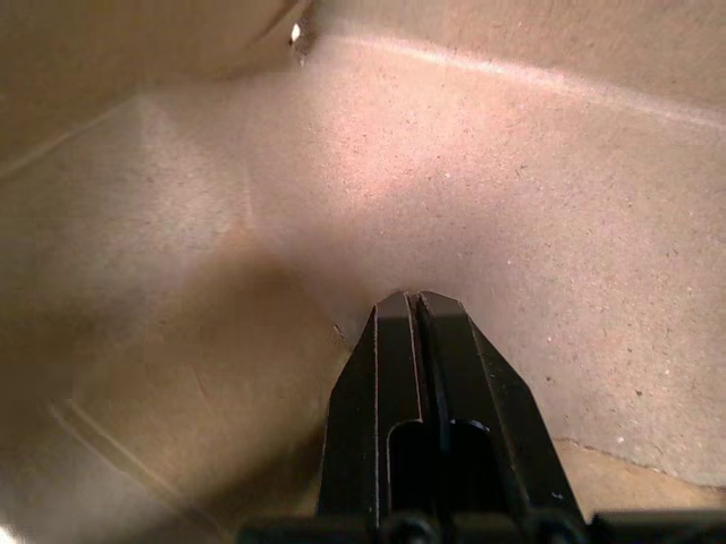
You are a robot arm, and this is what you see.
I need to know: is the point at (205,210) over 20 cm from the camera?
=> nope
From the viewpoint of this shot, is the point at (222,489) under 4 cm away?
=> nope
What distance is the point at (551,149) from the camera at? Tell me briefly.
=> The point at (551,149) sits 10.8 cm from the camera.
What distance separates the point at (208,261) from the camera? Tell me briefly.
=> The distance between the lens and the point at (208,261) is 9.7 cm.
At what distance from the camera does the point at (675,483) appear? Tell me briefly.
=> The camera sees the point at (675,483) at a depth of 8.9 cm.
